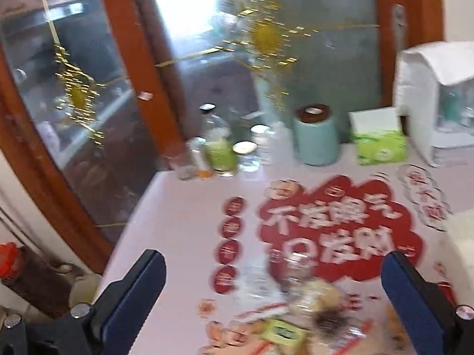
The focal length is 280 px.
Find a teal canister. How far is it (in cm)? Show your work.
Position in the image: (315, 130)
Opposite edges: (312, 105), (321, 166)
Apparent size = √((321 - 312)² + (166 - 105)²) = 62 px
Physical size ≈ 15.6 cm
Distance = focal length · physical size / apparent size = 280 · 15.6 / 62 = 70.5 cm
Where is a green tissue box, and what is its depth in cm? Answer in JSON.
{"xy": [378, 137], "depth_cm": 64.3}
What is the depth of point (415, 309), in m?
0.08
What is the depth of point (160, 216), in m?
0.67
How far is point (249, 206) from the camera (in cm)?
64.0
